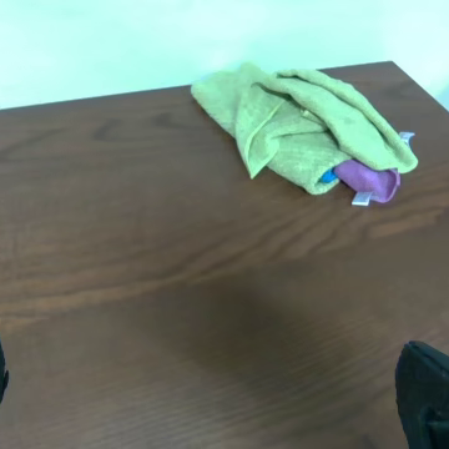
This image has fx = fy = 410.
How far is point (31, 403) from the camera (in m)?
0.341
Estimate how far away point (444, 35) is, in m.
0.760
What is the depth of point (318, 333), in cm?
39.5
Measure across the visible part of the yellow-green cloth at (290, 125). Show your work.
Physical size ≈ 31.0 cm
Endpoints: (198, 100), (416, 159)
Apparent size = sqrt((416 - 198)^2 + (159 - 100)^2) = 226 px
